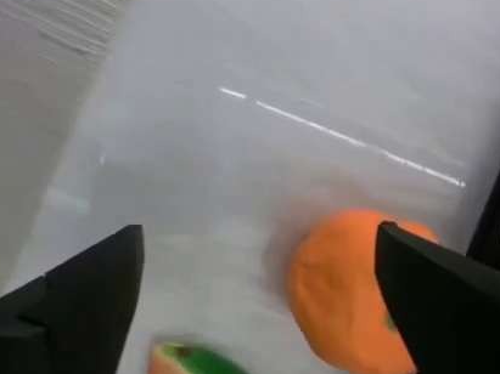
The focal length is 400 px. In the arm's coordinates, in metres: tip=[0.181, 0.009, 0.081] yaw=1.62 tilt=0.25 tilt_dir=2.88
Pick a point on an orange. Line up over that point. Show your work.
Orange: pixel (354, 290)
Spot straight below the gripper: (236, 193)
Offset right in the picture ≈ 0.044 m
Offset up in the picture ≈ -0.034 m
Picture right, in the arm's axes = (cos(yaw), sin(yaw)) = (cos(1.62), sin(1.62)) = (-0.049, 0.999)
Picture up, in the arm's axes = (-sin(yaw), cos(yaw)) = (-0.999, -0.049)
Move = offset right · picture right + offset up · picture up = 0.044 · (-0.049, 0.999) + (-0.034) · (-0.999, -0.049) = (0.032, 0.046) m
Target = tip + move = (0.181, 0.009) + (0.032, 0.046) = (0.213, 0.055) m
Length of the move = √(0.032² + 0.046²) = 0.056 m
Lined up already (within 0.02 m)? 0.056 ≥ 0.02, so no
